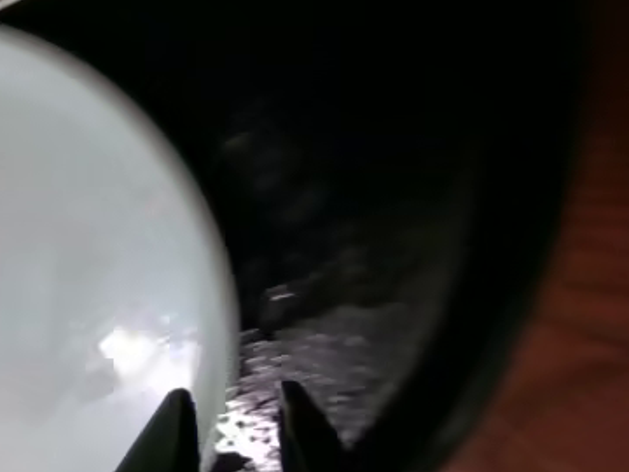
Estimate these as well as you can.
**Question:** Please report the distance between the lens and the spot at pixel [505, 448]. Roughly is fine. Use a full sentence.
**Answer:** As far as I can tell, the spot at pixel [505, 448] is 187mm from the camera.

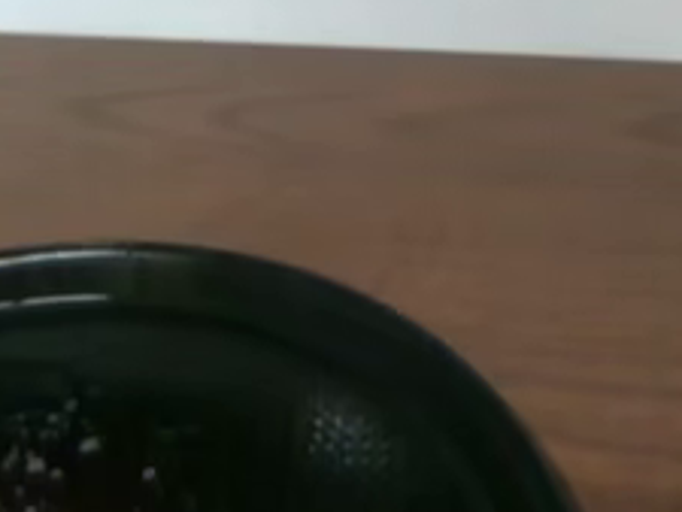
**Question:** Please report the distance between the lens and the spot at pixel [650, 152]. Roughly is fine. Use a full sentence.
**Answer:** As far as I can tell, the spot at pixel [650, 152] is 501mm from the camera.

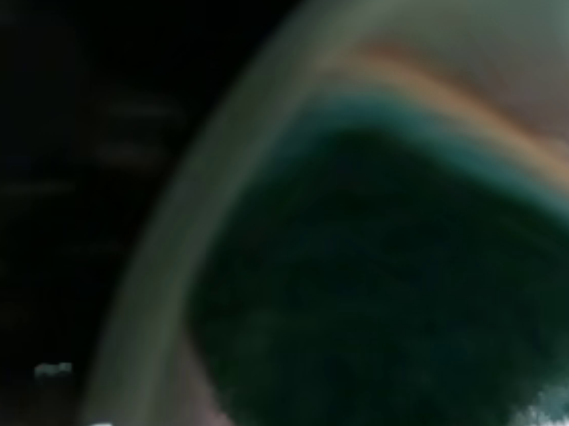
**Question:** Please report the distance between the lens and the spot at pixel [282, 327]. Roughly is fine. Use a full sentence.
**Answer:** As far as I can tell, the spot at pixel [282, 327] is 89mm from the camera.

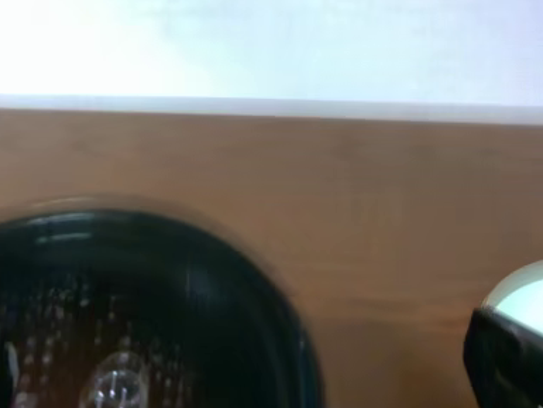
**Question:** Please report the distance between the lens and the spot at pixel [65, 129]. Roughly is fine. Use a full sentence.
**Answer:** As far as I can tell, the spot at pixel [65, 129] is 581mm from the camera.

